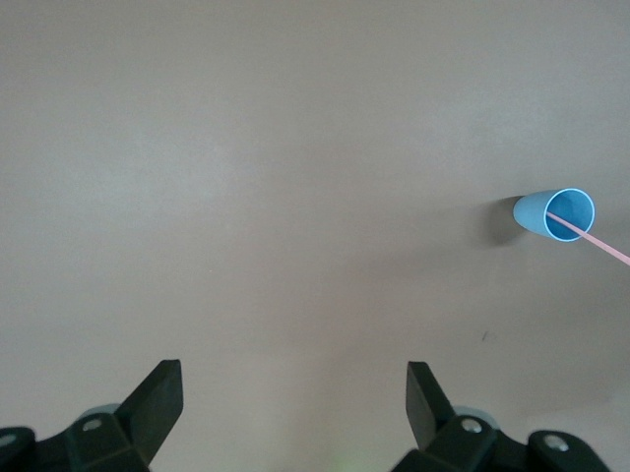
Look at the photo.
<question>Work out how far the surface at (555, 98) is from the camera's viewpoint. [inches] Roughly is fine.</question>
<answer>25 in</answer>
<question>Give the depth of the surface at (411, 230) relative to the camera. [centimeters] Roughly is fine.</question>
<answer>64 cm</answer>
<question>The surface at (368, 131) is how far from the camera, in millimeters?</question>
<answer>617 mm</answer>
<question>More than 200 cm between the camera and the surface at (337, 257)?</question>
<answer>no</answer>
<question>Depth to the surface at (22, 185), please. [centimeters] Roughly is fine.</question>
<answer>60 cm</answer>
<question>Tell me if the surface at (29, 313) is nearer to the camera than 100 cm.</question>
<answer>yes</answer>
